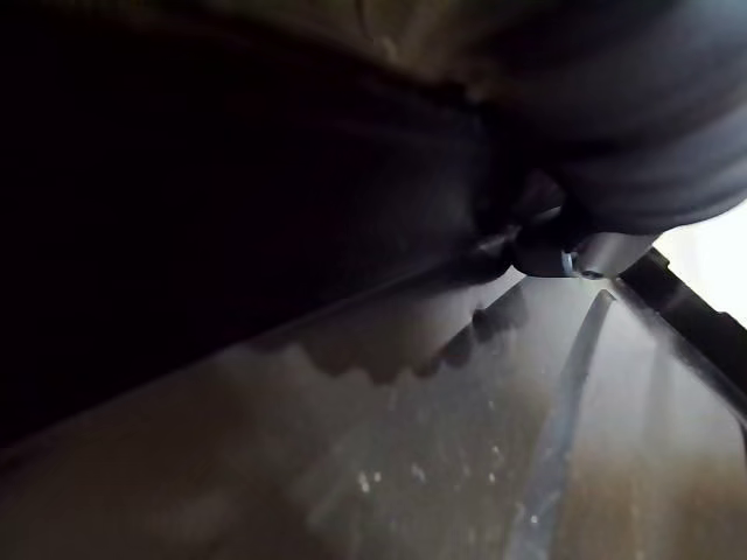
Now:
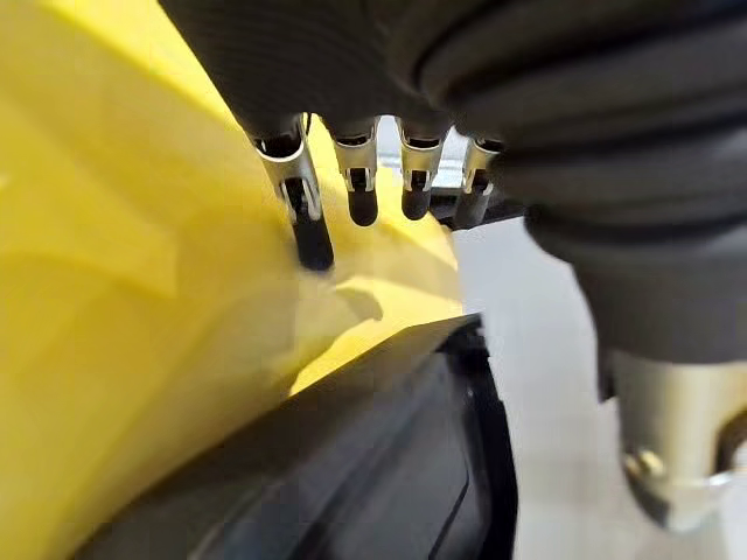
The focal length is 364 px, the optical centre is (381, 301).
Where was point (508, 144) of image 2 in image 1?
on the gripper
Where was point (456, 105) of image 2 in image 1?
on the gripper
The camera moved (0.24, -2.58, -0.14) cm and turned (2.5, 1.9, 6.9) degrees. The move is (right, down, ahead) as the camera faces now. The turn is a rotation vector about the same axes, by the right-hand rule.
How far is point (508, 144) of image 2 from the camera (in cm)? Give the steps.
Same point in image 1: it moves with the camera, so can't triangulate
Depth by eye: about 6.8 cm
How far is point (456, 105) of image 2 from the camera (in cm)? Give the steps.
Same point in image 1: it moves with the camera, so can't triangulate
Depth by eye: about 6.2 cm
